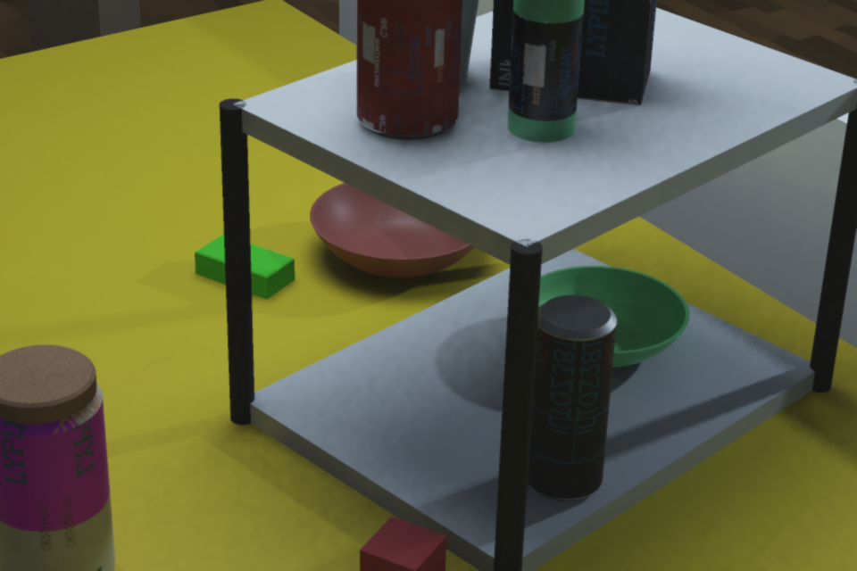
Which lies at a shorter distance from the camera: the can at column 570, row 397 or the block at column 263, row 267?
the can

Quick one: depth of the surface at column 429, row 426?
130 centimeters

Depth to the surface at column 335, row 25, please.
380 centimeters

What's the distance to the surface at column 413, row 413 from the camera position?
131 centimeters

